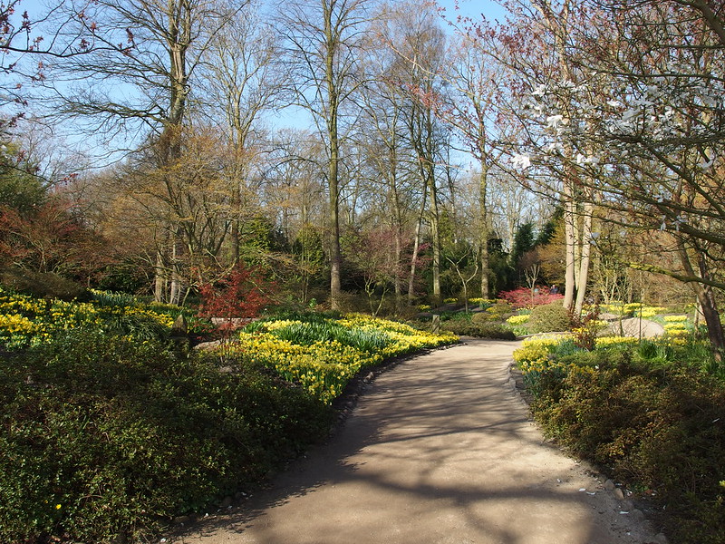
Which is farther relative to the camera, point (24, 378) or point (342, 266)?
point (342, 266)

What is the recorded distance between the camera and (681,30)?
14.6 ft

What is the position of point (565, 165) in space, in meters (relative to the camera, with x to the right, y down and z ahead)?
(1.50, -0.78, 3.79)

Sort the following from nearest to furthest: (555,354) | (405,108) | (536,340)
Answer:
1. (555,354)
2. (536,340)
3. (405,108)

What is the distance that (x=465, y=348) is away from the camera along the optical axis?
1305 centimetres

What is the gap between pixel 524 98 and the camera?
4129 mm

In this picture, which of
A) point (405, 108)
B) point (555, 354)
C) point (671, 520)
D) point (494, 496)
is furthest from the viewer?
point (405, 108)

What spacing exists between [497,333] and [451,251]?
14.1 meters

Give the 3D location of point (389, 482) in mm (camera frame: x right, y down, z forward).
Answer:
(220, 1735, 4238)

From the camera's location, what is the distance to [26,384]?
4027mm

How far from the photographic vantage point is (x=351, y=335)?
10406 millimetres

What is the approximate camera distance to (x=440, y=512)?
145 inches

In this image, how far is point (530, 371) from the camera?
716cm

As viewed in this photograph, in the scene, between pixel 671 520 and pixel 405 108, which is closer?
pixel 671 520

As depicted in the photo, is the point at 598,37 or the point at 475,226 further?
the point at 475,226

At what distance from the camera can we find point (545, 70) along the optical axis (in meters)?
4.13

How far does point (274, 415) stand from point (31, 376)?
2.06 meters

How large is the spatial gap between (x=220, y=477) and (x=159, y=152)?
34.0 feet

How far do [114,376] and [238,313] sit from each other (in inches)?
162

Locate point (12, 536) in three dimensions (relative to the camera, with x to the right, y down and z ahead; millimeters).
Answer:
(-2022, 1525, 2971)

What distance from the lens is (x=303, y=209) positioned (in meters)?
27.6

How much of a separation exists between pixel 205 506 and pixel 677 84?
14.6 ft

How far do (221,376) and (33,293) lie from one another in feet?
23.7
